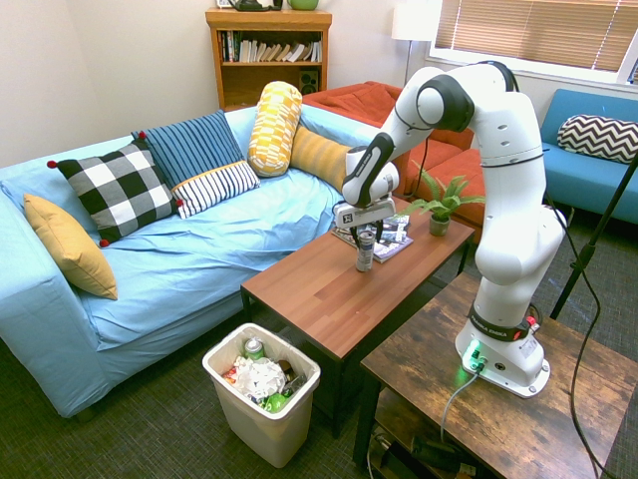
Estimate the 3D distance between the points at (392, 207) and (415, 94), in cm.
47.2
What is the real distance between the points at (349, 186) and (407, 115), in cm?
25.9
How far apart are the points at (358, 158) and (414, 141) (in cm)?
23.9
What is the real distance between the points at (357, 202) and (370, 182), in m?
0.078
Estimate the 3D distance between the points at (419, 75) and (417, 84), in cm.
2.0
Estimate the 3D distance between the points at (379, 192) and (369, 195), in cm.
4.1
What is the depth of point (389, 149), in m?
0.954
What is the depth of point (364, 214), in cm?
128.1
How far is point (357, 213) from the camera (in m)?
1.276
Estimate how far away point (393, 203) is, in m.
1.274
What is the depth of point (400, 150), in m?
0.960
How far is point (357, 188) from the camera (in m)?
1.070
